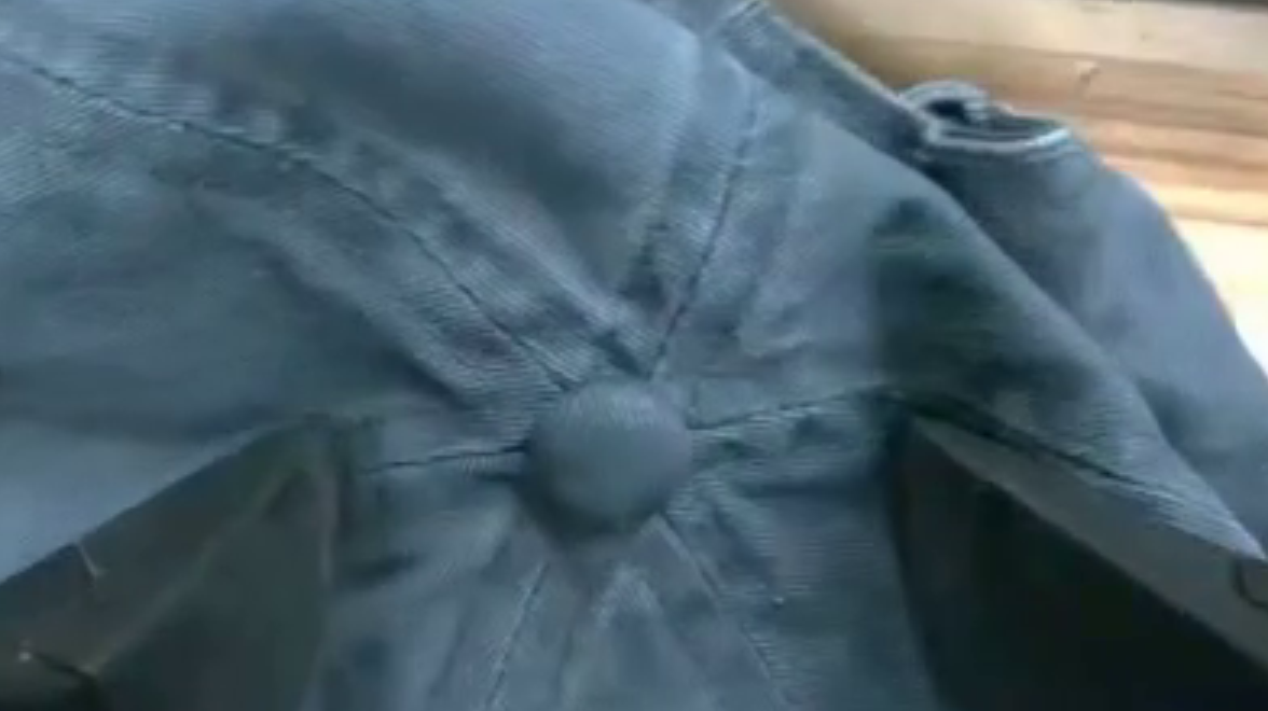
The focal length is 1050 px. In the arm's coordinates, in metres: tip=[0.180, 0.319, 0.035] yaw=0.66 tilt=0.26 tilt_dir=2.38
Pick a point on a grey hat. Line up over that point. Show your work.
Grey hat: pixel (435, 185)
Spot straight below the gripper: (614, 479)
Error right in the image ≈ -0.017 m
Error up in the image ≈ 0.030 m
Image right, in the arm's axes = (cos(yaw), sin(yaw)) = (cos(0.66), sin(0.66)) = (0.790, 0.613)
Image up, in the arm's axes = (-sin(yaw), cos(yaw)) = (-0.613, 0.790)
Move = error right * image right + error up * image up = -0.017 * (0.790, 0.613) + 0.030 * (-0.613, 0.790) = (-0.032, 0.013) m
Goal = tip + move = (0.180, 0.319) + (-0.032, 0.013) = (0.148, 0.332) m
Distance to move = sqrt((-0.032)^2 + 0.013^2) = 0.035 m
Lined up before moving (within 0.02 m)? 0.035 >= 0.02, so no
